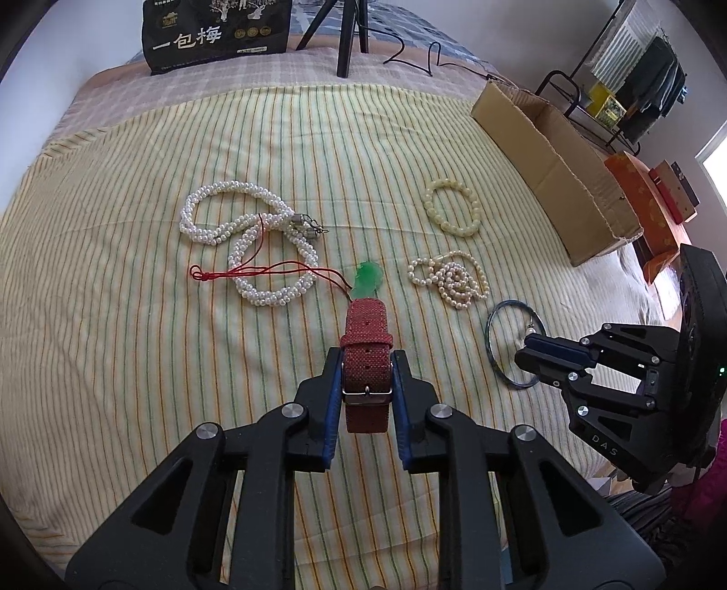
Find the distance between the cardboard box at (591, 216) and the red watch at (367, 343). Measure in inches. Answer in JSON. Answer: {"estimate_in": 10}
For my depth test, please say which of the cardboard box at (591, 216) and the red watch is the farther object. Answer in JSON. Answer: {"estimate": "cardboard box"}
